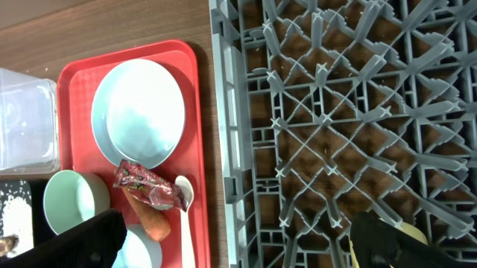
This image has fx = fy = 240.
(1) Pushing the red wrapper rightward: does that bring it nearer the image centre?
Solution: Yes
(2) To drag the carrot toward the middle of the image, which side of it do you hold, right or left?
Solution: Right
